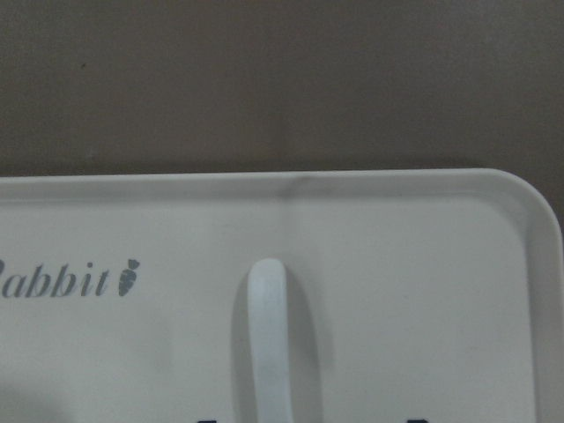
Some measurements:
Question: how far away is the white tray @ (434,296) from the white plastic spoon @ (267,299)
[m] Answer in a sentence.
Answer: They're about 0.078 metres apart.

